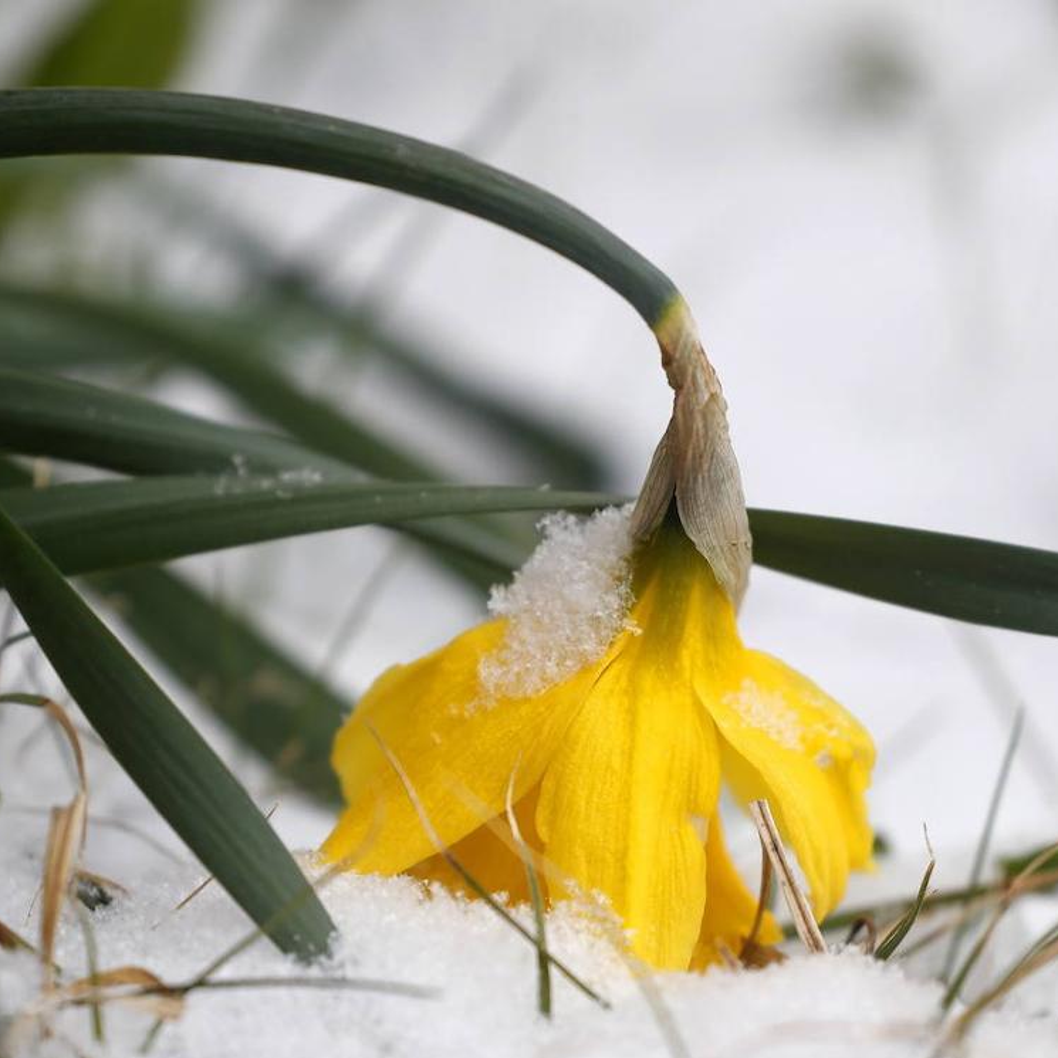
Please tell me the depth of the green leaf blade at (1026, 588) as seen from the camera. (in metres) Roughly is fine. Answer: 0.22
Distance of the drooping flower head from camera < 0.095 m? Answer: no
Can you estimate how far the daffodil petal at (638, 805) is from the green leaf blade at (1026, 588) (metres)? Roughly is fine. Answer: 0.05
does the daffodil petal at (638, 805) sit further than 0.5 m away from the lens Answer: no
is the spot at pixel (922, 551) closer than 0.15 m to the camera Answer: no
